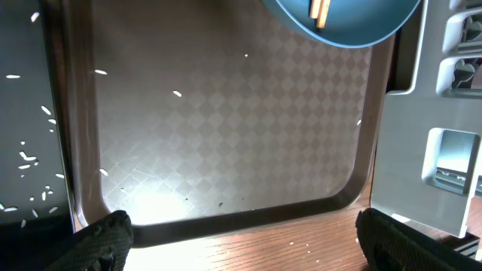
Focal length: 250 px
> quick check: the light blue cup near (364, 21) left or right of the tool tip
Right
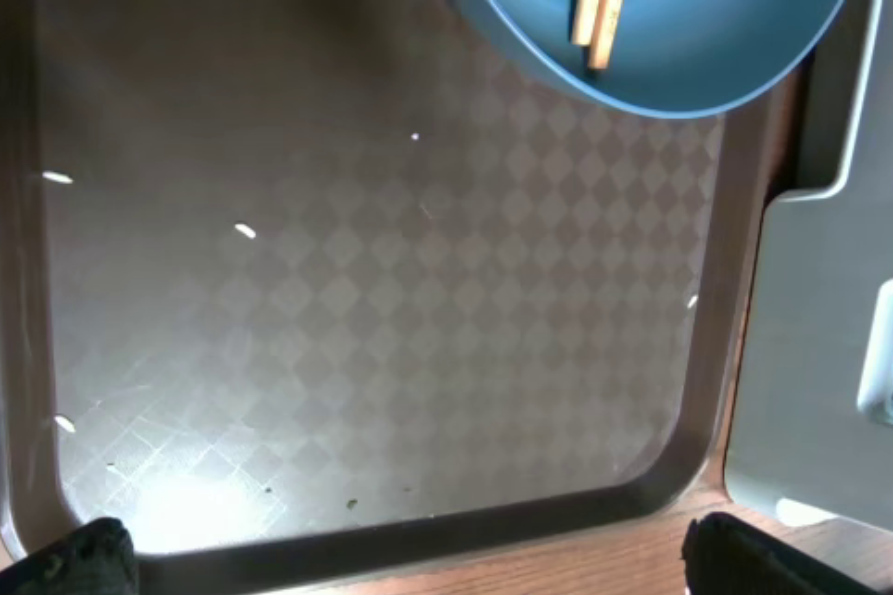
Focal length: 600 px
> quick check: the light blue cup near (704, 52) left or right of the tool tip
Right
